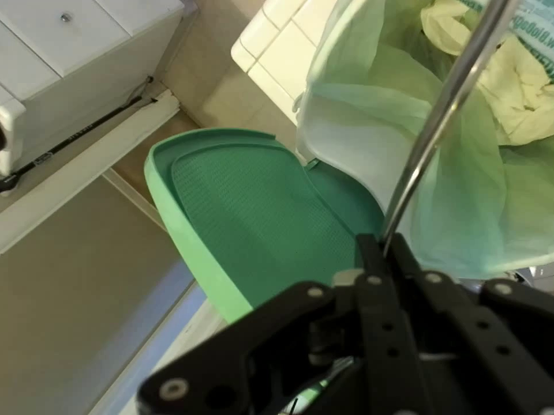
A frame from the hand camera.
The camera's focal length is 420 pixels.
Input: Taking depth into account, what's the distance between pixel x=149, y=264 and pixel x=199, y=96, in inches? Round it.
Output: Somewhere around 60 in.
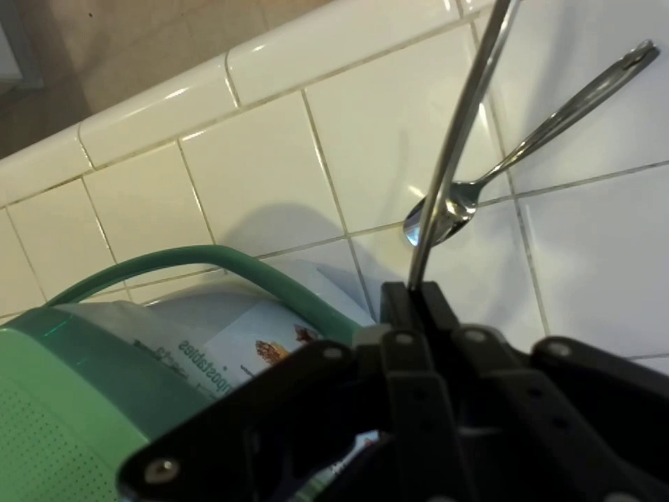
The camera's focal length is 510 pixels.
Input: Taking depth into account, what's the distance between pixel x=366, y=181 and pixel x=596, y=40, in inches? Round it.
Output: Somewhere around 6 in.
